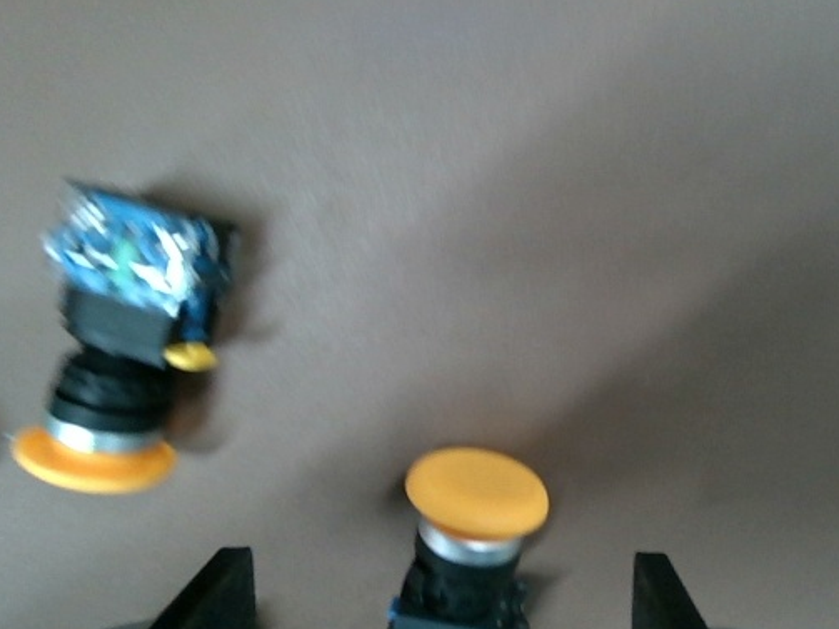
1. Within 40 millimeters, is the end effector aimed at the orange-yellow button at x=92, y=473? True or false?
false
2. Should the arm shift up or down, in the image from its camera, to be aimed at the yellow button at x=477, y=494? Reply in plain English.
Move the hand up.
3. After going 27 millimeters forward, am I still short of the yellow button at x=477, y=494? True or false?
false
